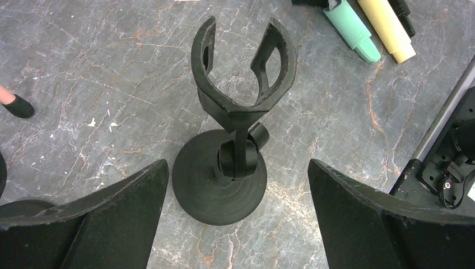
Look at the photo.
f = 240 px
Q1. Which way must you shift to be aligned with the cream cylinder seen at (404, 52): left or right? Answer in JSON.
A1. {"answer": "right"}

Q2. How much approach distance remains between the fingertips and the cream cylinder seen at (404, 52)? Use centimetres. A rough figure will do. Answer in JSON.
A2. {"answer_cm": 25}

